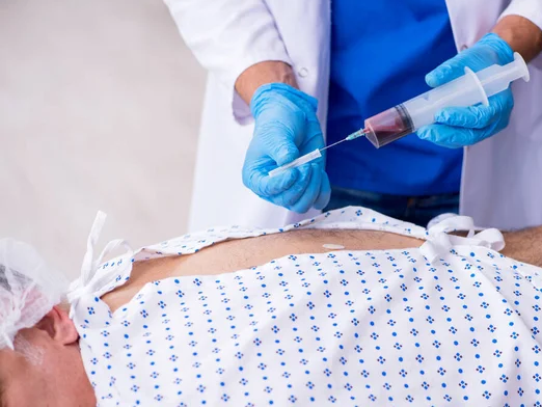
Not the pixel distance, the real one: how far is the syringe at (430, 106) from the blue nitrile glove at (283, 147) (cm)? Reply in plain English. As the crow flies, the syringe at (430, 106) to the blue nitrile glove at (283, 147) is 14.7 cm.
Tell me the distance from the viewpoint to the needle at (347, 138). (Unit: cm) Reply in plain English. The needle at (347, 138) has a depth from the camera of 103.9 cm.
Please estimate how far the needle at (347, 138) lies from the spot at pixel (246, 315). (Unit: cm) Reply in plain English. Taking depth into account, the needle at (347, 138) and the spot at pixel (246, 315) are 19.8 cm apart.
